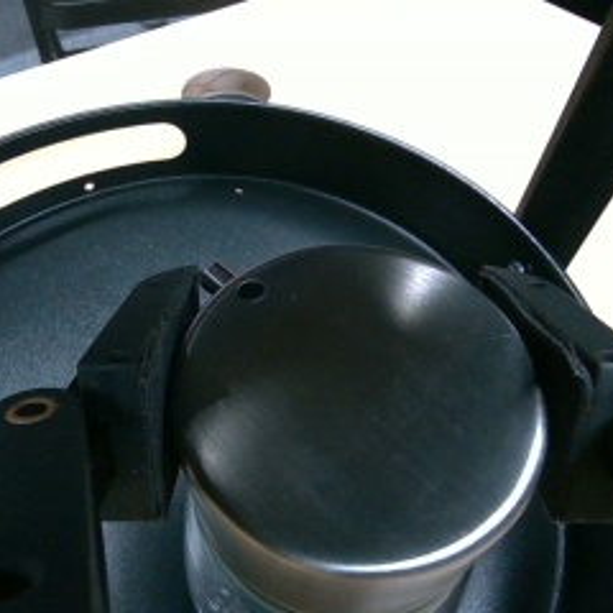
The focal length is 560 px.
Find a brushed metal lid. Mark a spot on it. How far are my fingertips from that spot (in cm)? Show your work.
Where the fingertips would meet: pixel (341, 343), depth: about 11.4 cm
Brushed metal lid: pixel (358, 415), depth: about 7.3 cm
Forward = object depth - fingertip depth = 7.3 - 11.4 = -4.1 cm
Right of the fingertips: about -0.1 cm
Down from the fingertips: about 0.7 cm
Straight-line distance = sqrt(forward^2 + right^2 + down^2) = sqrt((-4.1)^2 + (-0.1)^2 + 0.7^2) = 4.2 cm
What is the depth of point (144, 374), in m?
0.073
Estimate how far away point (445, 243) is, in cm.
22.5
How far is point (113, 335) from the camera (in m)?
0.082
